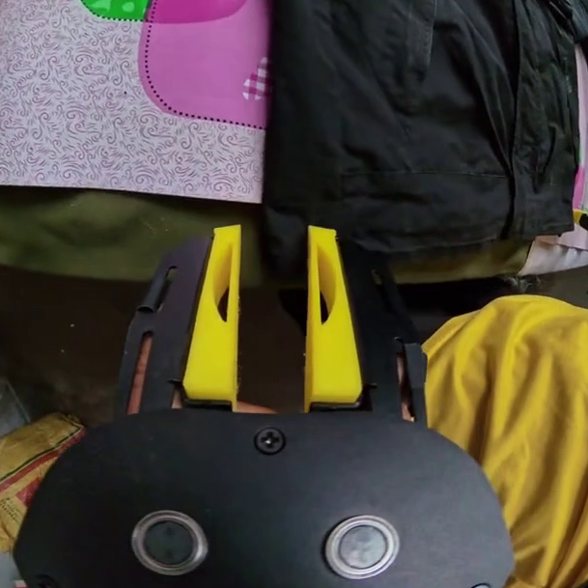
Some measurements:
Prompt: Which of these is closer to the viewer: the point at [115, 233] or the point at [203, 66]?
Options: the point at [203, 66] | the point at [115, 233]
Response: the point at [203, 66]

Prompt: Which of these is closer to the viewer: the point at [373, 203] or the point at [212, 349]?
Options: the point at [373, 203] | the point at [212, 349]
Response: the point at [212, 349]

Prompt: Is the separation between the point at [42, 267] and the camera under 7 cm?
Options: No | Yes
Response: No

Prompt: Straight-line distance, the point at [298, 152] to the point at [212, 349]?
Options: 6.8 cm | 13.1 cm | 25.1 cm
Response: 13.1 cm

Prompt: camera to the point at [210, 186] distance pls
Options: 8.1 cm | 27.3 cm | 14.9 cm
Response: 14.9 cm

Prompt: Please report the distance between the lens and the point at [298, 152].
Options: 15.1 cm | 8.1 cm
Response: 15.1 cm

